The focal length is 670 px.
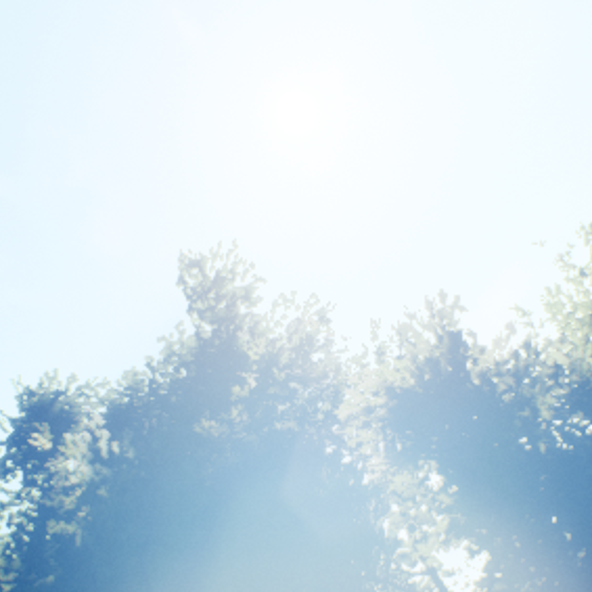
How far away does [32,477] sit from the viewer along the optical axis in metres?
41.0

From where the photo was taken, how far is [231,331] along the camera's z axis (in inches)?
1708

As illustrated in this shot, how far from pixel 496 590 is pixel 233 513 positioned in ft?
61.1

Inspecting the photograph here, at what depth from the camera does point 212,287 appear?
44.1 metres

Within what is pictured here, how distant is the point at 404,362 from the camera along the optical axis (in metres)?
10.5

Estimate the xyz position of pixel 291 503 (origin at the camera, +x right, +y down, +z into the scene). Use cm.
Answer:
(-14, 889, 2716)

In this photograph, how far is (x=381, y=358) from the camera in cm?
2817

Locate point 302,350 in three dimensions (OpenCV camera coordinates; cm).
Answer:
(43, 331, 3668)

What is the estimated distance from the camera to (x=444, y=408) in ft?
30.6

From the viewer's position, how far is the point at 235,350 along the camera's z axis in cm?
4199

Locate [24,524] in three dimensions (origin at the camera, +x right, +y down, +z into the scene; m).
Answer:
(-18.00, 15.50, 43.71)

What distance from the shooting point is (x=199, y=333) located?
40042 millimetres

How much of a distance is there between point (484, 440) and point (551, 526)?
5.19 ft

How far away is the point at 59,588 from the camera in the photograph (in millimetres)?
19826

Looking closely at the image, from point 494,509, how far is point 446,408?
5.18ft
